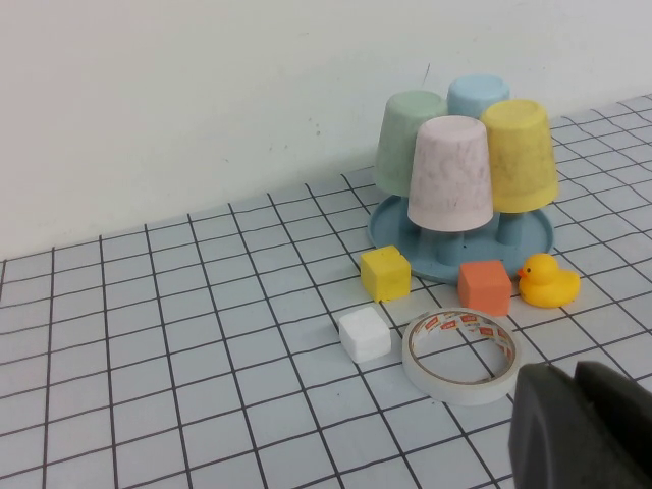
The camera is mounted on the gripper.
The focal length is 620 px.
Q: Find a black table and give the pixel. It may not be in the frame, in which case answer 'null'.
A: null
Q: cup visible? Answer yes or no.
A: Yes
